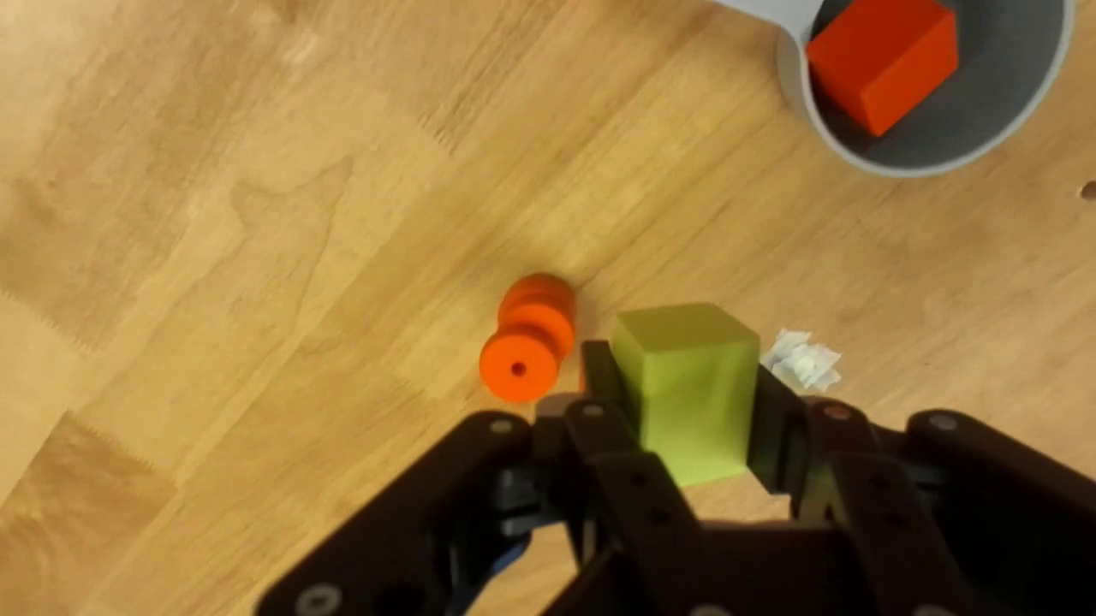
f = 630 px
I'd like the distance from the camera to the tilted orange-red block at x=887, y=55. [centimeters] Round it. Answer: 20
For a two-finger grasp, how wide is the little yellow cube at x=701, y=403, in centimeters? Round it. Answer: 3
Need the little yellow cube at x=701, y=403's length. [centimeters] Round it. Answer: 4
